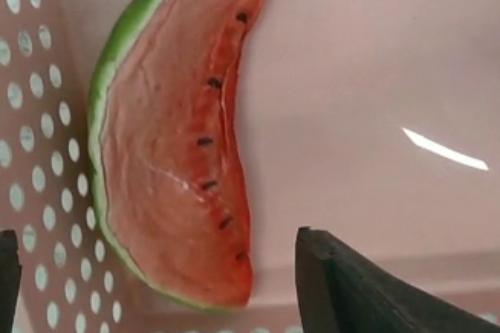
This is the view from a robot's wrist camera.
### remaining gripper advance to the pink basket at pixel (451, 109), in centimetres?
8.0 centimetres

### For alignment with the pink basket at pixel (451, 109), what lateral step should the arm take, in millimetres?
Right: 107 millimetres

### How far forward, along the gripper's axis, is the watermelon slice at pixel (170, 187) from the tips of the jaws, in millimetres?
59 millimetres

